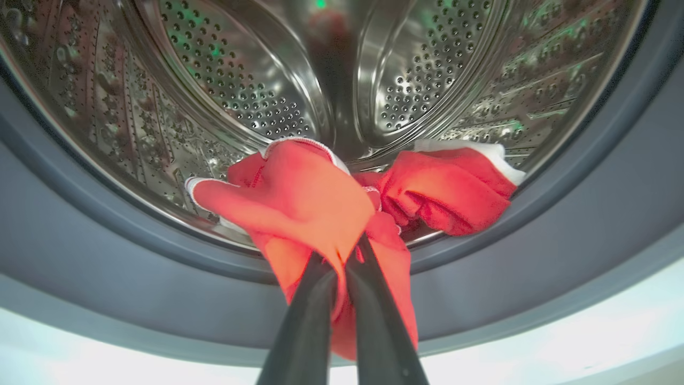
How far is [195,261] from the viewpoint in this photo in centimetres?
19.9

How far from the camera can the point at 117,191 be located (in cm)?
19.2

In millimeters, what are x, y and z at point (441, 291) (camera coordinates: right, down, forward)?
(61, 53, 162)

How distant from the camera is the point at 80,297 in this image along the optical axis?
5.48 inches

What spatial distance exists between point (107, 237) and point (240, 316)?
0.342 feet

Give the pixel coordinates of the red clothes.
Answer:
[299, 198]

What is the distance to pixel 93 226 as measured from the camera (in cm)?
16.5

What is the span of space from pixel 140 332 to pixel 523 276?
8.69 inches

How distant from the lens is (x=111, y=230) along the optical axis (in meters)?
0.17

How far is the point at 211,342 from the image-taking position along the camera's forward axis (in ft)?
0.55

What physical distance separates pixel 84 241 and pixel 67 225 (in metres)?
0.01

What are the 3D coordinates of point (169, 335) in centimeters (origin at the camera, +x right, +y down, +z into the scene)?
(-10.9, 8.0, 15.9)

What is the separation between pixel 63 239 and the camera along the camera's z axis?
0.15m

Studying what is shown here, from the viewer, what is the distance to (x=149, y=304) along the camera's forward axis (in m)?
0.16

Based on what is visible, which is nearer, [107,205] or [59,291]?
[59,291]

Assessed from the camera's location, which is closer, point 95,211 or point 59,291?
point 59,291

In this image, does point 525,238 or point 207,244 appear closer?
point 525,238

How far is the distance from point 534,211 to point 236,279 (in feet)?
0.66
